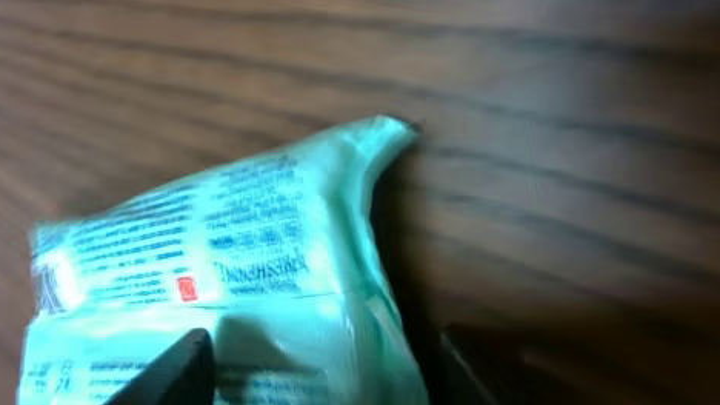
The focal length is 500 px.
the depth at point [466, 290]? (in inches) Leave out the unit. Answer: 3.8
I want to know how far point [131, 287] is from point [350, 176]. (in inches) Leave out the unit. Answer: 2.2
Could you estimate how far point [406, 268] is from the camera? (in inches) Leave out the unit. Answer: 4.0
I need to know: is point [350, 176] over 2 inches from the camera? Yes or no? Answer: Yes
